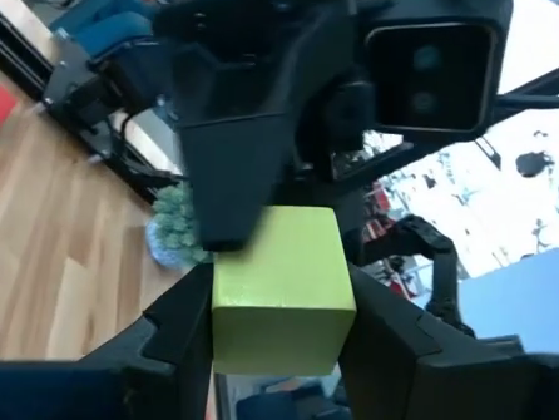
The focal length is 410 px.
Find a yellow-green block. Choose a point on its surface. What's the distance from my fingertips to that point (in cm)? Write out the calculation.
Where the fingertips would meet: pixel (273, 284), depth ≈ 11.0 cm
Yellow-green block: pixel (285, 278), depth ≈ 8.5 cm
Forward = object depth - fingertip depth = 8.5 - 11.0 = -2.5 cm
Right of the fingertips ≈ 0.0 cm
Down from the fingertips ≈ -0.5 cm
Total distance = sqrt(forward^2 + right^2 + down^2) = sqrt((-2.5)^2 + 0.0^2 + (-0.5)^2) = 2.5 cm
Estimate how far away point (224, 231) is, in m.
0.091
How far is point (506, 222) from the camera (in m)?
3.780
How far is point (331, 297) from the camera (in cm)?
8.3
